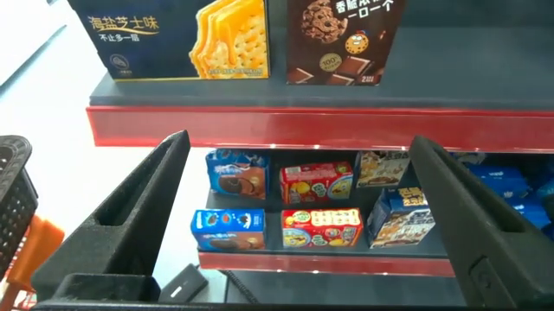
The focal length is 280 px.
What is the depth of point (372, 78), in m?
0.26
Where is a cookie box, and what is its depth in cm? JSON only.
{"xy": [343, 39], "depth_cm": 23.4}
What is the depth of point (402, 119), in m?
0.26
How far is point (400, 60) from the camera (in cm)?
29.2
